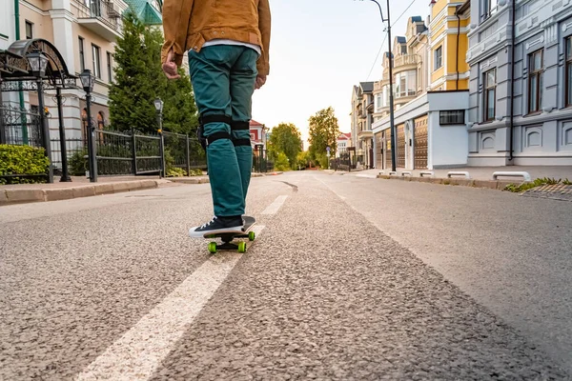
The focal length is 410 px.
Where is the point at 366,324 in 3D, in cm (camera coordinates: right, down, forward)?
(27, 44, 134)

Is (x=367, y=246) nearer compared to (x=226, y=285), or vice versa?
(x=226, y=285)

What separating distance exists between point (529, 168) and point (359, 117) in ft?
180

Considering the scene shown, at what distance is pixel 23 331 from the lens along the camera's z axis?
1.31 m

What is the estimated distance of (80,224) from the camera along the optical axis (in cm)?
398

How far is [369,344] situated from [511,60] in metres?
17.1

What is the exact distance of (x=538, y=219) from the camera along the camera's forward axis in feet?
12.7

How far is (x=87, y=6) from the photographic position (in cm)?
2180

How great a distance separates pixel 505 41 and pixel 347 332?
17.1 meters

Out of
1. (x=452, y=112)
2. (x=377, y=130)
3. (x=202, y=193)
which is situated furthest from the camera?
(x=377, y=130)

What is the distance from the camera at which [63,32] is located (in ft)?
64.2

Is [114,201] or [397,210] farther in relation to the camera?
[114,201]

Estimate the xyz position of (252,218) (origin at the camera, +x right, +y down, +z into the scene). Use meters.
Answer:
(-0.24, 0.20, 2.87)

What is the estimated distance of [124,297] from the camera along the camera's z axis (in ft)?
5.43

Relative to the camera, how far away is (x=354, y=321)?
1.37 meters

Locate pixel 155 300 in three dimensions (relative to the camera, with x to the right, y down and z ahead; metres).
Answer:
(-0.51, 0.43, 1.60)

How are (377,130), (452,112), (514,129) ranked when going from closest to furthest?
(514,129) → (452,112) → (377,130)

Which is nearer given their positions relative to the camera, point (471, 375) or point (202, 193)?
point (471, 375)

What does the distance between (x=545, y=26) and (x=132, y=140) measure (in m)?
14.1

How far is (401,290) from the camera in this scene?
169 centimetres

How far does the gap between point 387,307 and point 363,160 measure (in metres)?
54.6

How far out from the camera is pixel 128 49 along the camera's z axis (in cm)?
1920

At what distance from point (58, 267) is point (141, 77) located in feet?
61.8
